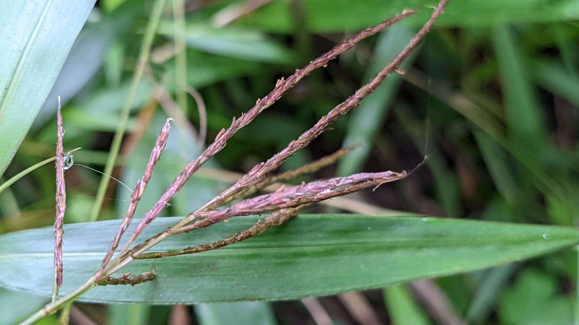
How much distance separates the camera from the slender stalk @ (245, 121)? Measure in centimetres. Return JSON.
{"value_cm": 8.4}
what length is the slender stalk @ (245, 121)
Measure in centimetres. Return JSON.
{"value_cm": 8.0}
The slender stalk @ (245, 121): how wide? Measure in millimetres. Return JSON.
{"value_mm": 2}
